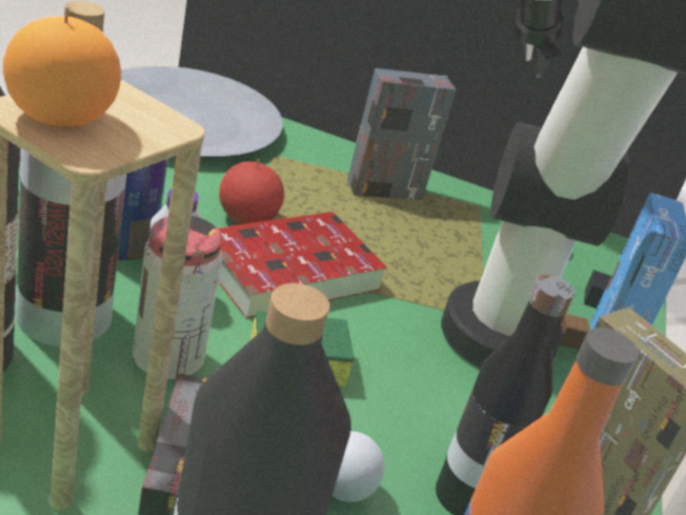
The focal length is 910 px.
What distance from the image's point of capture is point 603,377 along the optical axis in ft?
1.654

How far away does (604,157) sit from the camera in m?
0.797

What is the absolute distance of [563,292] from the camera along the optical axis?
67.8 centimetres

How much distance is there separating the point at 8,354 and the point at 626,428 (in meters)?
0.530

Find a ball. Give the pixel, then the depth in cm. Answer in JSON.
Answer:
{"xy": [359, 469], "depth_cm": 74.0}

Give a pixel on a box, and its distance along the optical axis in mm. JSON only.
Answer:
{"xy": [400, 134], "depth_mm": 1163}

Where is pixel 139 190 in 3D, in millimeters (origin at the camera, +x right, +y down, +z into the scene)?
(-207, -68, 931)

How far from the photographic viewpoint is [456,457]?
0.766 metres

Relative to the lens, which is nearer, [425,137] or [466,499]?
[466,499]

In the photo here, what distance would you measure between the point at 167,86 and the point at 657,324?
753 mm

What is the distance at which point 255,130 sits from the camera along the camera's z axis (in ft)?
4.190

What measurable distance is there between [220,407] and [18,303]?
1.454ft

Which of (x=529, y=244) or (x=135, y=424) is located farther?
(x=529, y=244)

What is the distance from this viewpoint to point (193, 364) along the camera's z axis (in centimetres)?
84.4

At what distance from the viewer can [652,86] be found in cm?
71.6

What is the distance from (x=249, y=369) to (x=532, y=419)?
326 millimetres

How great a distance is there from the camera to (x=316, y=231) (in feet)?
3.450

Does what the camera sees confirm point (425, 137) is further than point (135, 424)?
Yes

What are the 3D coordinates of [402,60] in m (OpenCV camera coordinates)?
(0.094, -0.310, 1.434)
